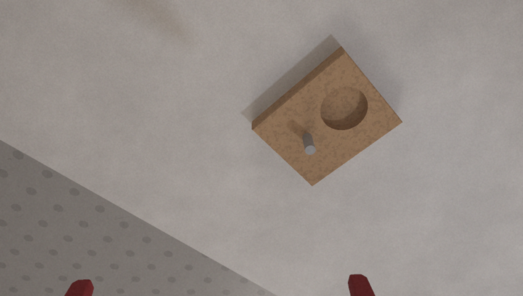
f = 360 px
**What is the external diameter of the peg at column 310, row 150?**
0.5 centimeters

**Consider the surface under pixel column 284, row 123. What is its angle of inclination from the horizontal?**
0°

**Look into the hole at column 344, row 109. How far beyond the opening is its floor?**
0.6 centimeters

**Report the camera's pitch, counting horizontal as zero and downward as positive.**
60°

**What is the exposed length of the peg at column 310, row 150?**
1.4 centimeters

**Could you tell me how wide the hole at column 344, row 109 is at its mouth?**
2.5 centimeters

